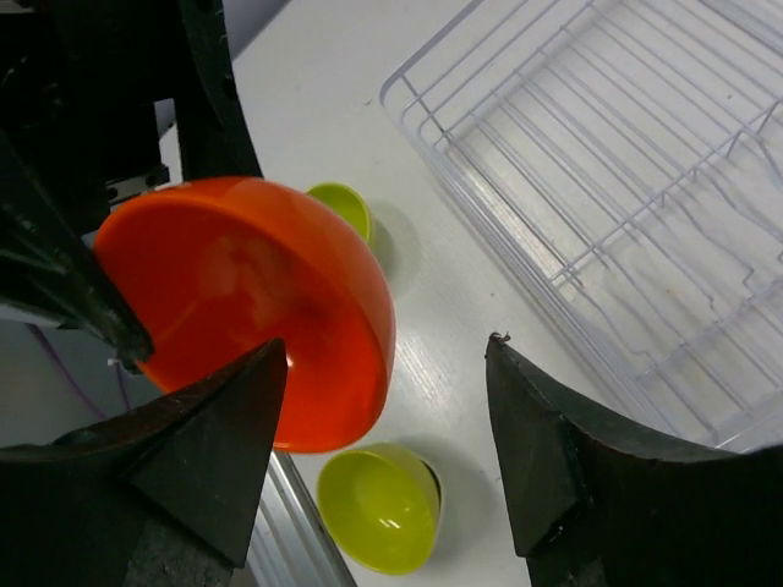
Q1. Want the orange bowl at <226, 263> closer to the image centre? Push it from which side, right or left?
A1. Left.

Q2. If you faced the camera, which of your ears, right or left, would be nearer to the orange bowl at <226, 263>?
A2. Right.

